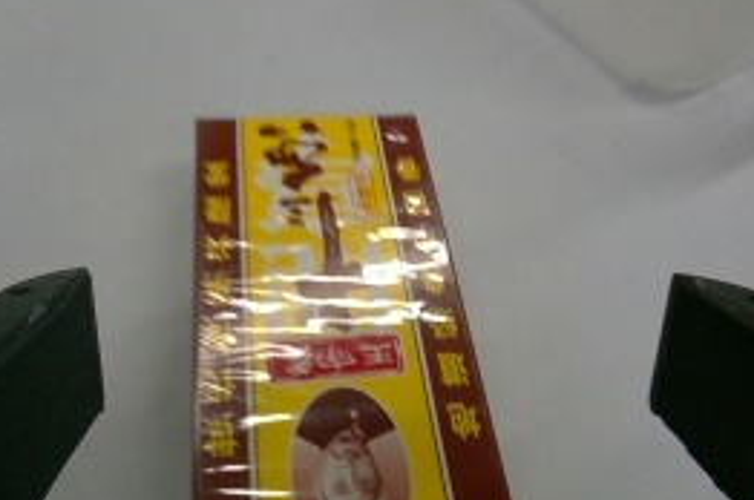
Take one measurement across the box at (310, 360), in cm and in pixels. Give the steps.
True size ~ 5.6 cm
Opposite edges: (197, 360), (476, 360)
Size in the image = 476 - 197 = 279 px
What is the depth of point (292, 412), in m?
0.12
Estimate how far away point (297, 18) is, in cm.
22.6
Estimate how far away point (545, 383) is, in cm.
15.7
